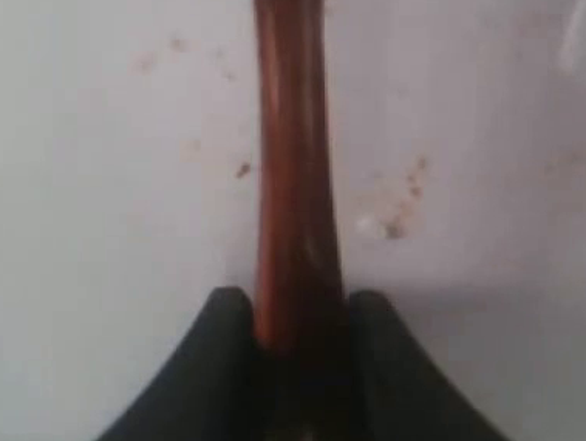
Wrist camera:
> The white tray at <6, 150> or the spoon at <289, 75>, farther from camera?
the white tray
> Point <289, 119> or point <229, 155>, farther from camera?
point <229, 155>
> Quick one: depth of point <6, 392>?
13.8 cm
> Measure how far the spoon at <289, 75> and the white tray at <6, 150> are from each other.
5.4 cm
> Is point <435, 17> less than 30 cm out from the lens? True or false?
true
